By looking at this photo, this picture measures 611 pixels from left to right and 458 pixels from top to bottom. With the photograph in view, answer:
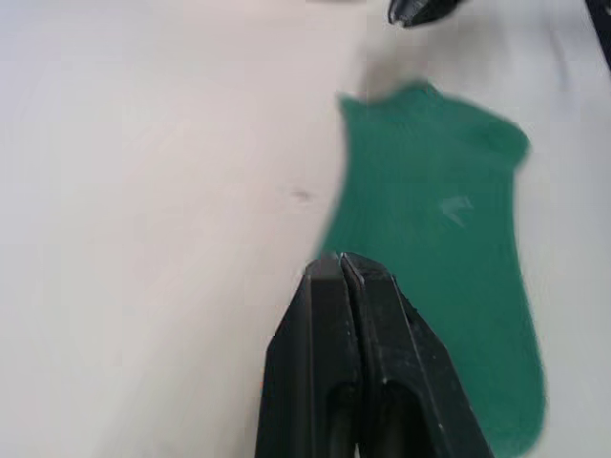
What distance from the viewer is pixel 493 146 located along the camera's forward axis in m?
0.189

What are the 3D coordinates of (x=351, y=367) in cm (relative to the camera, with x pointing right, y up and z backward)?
(0.7, -2.1, -5.7)

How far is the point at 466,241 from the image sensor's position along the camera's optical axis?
14.5 centimetres

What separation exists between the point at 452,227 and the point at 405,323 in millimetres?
95

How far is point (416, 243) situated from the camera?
143 mm

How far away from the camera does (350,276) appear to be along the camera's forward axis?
0.075 metres

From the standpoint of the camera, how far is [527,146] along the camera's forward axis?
8.12 inches

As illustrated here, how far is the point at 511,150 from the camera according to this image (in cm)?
19.6

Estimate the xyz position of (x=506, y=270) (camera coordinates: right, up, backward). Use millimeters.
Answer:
(75, -16, -140)

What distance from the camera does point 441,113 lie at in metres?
0.201

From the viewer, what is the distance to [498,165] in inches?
7.05

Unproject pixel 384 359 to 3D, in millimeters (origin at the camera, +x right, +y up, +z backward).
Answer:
(12, -20, -57)

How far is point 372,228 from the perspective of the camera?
148mm

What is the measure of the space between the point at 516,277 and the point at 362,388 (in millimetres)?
108

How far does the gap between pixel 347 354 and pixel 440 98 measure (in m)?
0.206
